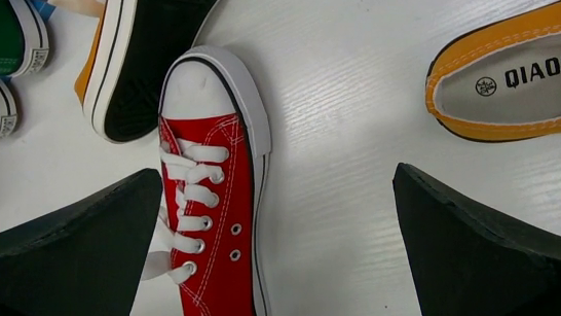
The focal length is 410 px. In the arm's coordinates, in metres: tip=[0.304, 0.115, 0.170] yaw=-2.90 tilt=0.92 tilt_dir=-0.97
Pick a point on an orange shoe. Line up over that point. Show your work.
Orange shoe: pixel (533, 74)
Where the gripper would land: (369, 144)
Offset right in the image ≈ 0.095 m
Offset up in the image ≈ 0.043 m
Image right, in the arm's axes = (cos(yaw), sin(yaw)) = (cos(-2.90), sin(-2.90)) = (-0.971, -0.239)
Image up, in the arm's axes = (-sin(yaw), cos(yaw)) = (0.239, -0.971)
Move = offset right * image right + offset up * image up = 0.095 * (-0.971, -0.239) + 0.043 * (0.239, -0.971) = (-0.082, -0.064) m
Target = tip + move = (0.304, 0.115) + (-0.082, -0.064) = (0.222, 0.051) m
Distance to move = sqrt((-0.082)^2 + (-0.064)^2) = 0.104 m
Already lined up (within 0.02 m)? 0.104 >= 0.02, so no
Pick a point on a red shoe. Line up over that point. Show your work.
Red shoe: pixel (214, 129)
Where the gripper would land: (369, 144)
Offset right in the image ≈ -0.094 m
Offset up in the image ≈ 0.012 m
Image right, in the arm's axes = (cos(yaw), sin(yaw)) = (cos(-2.90), sin(-2.90)) = (-0.971, -0.239)
Image up, in the arm's axes = (-sin(yaw), cos(yaw)) = (0.239, -0.971)
Move = offset right * image right + offset up * image up = -0.094 * (-0.971, -0.239) + 0.012 * (0.239, -0.971) = (0.094, 0.011) m
Target = tip + move = (0.304, 0.115) + (0.094, 0.011) = (0.398, 0.126) m
Distance to move = sqrt(0.094^2 + 0.011^2) = 0.095 m
Already lined up (within 0.02 m)? 0.095 >= 0.02, so no
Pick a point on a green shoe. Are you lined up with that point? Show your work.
Green shoe: pixel (4, 39)
Where the gripper would land: (369, 144)
Offset right in the image ≈ -0.299 m
Offset up in the image ≈ 0.086 m
Image right, in the arm's axes = (cos(yaw), sin(yaw)) = (cos(-2.90), sin(-2.90)) = (-0.971, -0.239)
Image up, in the arm's axes = (-sin(yaw), cos(yaw)) = (0.239, -0.971)
Move = offset right * image right + offset up * image up = -0.299 * (-0.971, -0.239) + 0.086 * (0.239, -0.971) = (0.311, -0.012) m
Target = tip + move = (0.304, 0.115) + (0.311, -0.012) = (0.615, 0.103) m
Distance to move = sqrt(0.311^2 + (-0.012)^2) = 0.311 m
Lined up (within 0.02 m)? 0.311 >= 0.02, so no
